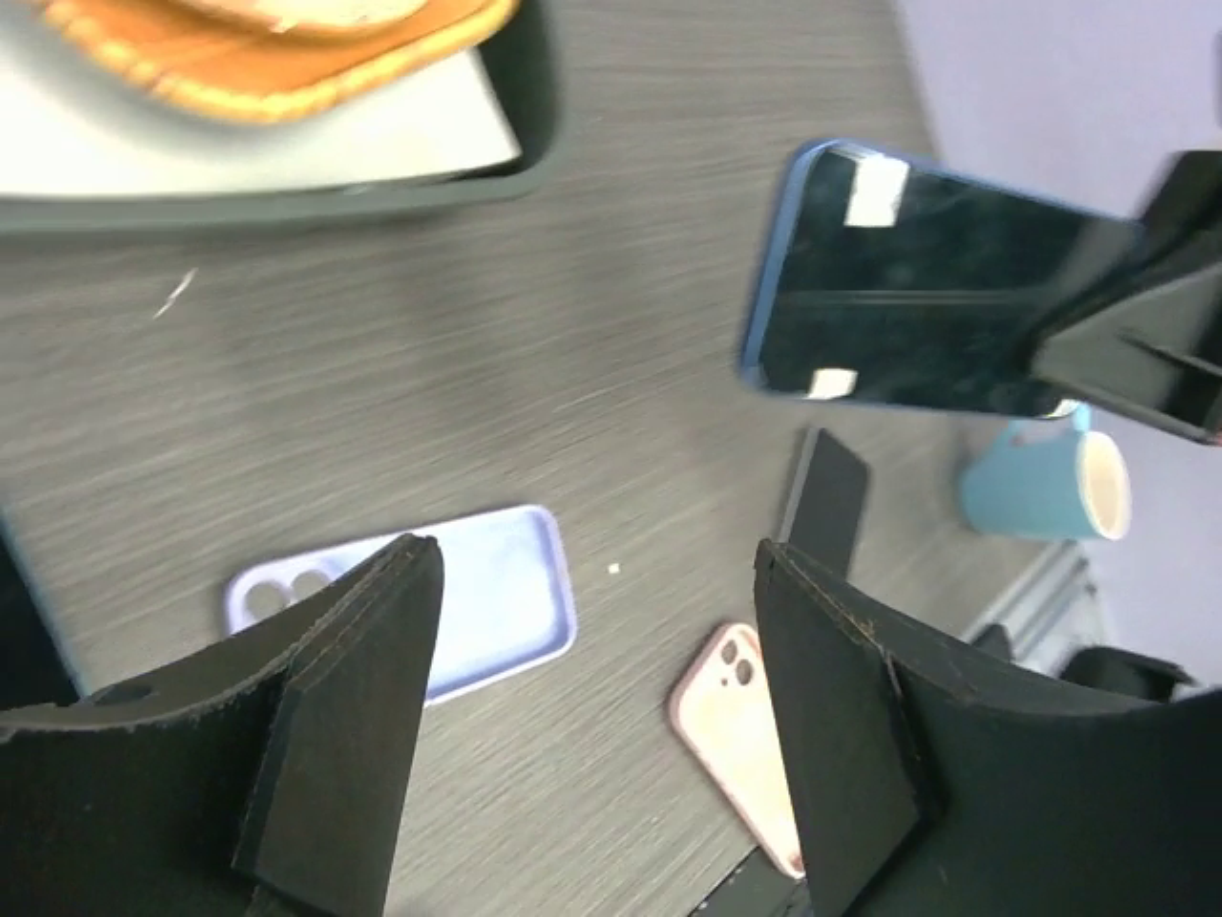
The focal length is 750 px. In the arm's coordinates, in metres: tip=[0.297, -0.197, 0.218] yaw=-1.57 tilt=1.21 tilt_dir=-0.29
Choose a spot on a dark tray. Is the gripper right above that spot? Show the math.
Dark tray: at (518, 115)
Spot straight below the gripper: (306, 599)
Error right in the image ≈ 0.061 m
Error up in the image ≈ 0.224 m
Image right, in the arm's axes = (cos(yaw), sin(yaw)) = (cos(-1.57), sin(-1.57)) = (0.001, -1.000)
Image up, in the arm's axes = (-sin(yaw), cos(yaw)) = (1.000, 0.001)
Move = error right × image right + error up × image up = 0.061 × (0.001, -1.000) + 0.224 × (1.000, 0.001) = (0.224, -0.061) m
New position = tip + move = (0.297, -0.197) + (0.224, -0.061) = (0.521, -0.258) m
Length of the move = √(0.224² + (-0.061)²) = 0.232 m
Lined up (within 0.02 m)? 0.232 ≥ 0.02, so no
